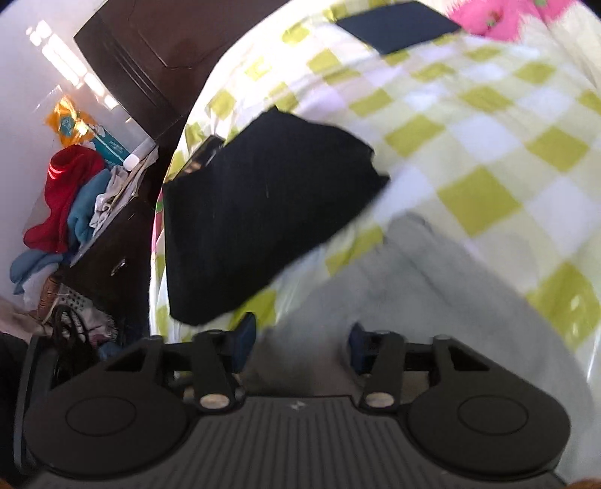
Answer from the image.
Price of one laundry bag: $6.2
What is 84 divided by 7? 84 divided by 7 is 12.
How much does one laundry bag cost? One laundry bag costs $6.2.
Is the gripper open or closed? The gripper is open.
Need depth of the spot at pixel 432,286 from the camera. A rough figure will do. 15 centimetres
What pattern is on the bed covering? It has a yellow-green and white checked pattern.
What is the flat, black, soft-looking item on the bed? It looks like a folded piece of black cloth.
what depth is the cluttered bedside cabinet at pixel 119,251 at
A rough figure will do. 68 centimetres
